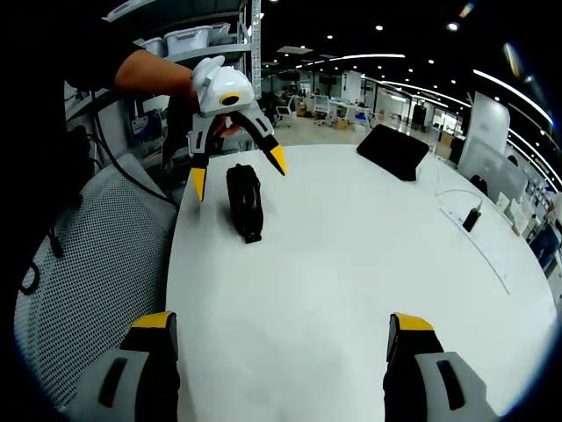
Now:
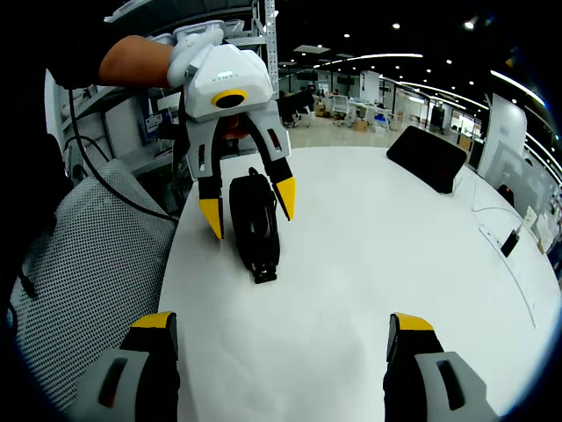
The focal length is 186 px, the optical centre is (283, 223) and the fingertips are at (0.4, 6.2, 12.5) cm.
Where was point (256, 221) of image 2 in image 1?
[247, 195]
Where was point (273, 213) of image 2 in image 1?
[258, 191]
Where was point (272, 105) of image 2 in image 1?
[255, 104]
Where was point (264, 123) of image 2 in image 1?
[253, 115]
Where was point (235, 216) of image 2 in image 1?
[231, 193]
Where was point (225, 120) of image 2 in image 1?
[218, 118]
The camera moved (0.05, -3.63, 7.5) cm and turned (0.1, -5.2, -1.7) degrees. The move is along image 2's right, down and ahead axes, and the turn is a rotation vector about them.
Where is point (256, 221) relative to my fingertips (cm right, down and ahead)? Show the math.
In image 1: (247, 195)
Lens distortion: small
Without the rotation = (247, 195) rotated by (-0.1, 5.2, 1.7) degrees = (265, 195)
Parallax in y = 195 - 221 = -26 px
Pixels from centre = 195 - 223 = -28 px
Depth = (focal length * move down - pixels from centre * move ahead) / parallax = (186 * (-3.63) - (-28) * 7.5) / (-26) = (-675.18 - (-210)) / (-26) = -465.18 / (-26) = 17.9 cm
Right of the camera = (x - centre x) * depth / focal length = (256 - 283) * 17.9 / 186 = -2.6 cm
Down from the camera = (y - centre y) * depth / focal length = (221 - 223) * 17.9 / 186 = -0.2 cm
Offset = (right, down, depth) - fingertips = (-2.6, -0.2, 17.9) - (0.4, 6.2, 12.5) = (-3.0, -6.4, 5.4) cm
If I closed now, would that point be between the fingertips? no
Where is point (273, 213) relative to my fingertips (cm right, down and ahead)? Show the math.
In image 1: (258, 191)
Lens distortion: small
Without the rotation = (258, 191) rotated by (-0.1, 5.2, 1.7) degrees = (276, 191)
Parallax in y = 191 - 213 = -22 px
Pixels from centre = 191 - 223 = -32 px
Depth = (focal length * move down - pixels from centre * move ahead) / parallax = (186 * (-3.63) - (-32) * 7.5) / (-22) = (-675.18 - (-240)) / (-22) = -435.18 / (-22) = 19.8 cm
Right of the camera = (x - centre x) * depth / focal length = (273 - 283) * 19.8 / 186 = -1.1 cm
Down from the camera = (y - centre y) * depth / focal length = (213 - 223) * 19.8 / 186 = -1.1 cm
Offset = (right, down, depth) - fingertips = (-1.1, -1.1, 19.8) - (0.4, 6.2, 12.5) = (-1.5, -7.3, 7.3) cm
If I closed now, would that point be between the fingertips? no
